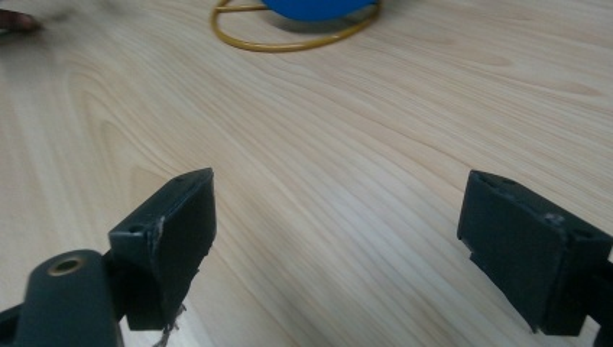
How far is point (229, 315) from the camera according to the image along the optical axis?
0.12 meters

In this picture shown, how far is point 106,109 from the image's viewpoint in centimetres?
22.0

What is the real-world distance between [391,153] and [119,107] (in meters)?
0.19

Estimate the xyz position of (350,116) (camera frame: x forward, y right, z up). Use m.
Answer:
(0.189, 0.027, 0.034)

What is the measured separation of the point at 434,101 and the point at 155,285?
0.18m

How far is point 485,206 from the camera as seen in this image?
83 mm

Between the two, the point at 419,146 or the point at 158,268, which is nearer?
the point at 158,268

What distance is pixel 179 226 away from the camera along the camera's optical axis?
7.3 centimetres

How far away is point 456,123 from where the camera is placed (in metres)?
0.18

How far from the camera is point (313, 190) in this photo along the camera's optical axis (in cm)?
15.7

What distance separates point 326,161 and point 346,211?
3.3 cm

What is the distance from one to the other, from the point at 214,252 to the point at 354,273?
0.204 ft

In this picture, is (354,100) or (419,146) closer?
(419,146)

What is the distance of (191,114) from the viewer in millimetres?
207

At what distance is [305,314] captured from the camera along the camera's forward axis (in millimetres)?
120

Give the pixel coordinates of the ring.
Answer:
[289, 39]

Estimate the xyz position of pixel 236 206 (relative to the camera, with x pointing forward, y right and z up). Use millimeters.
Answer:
(156, -34, -16)
